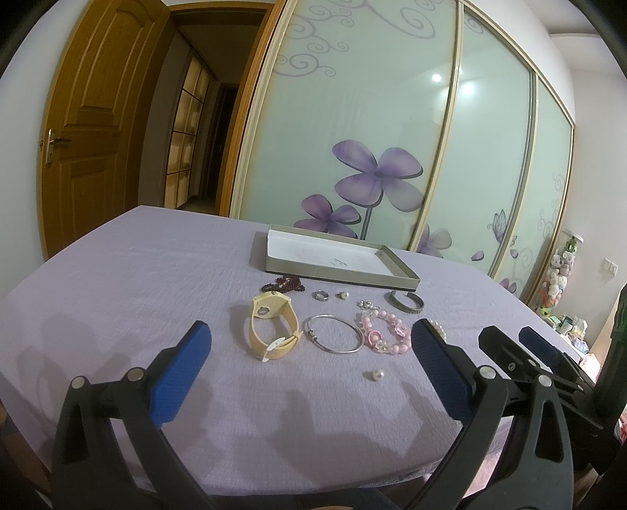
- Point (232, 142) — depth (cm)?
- Roughly 78.2 cm.
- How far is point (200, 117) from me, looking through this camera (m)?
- Roughly 2.838 m from the viewpoint.
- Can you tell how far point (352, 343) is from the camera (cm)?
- Roughly 27.1 cm from the viewpoint.
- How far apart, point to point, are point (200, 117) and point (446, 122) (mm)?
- Somewhere around 3335 mm.
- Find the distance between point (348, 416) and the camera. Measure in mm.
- Depth: 175 mm.
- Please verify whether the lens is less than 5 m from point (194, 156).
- yep
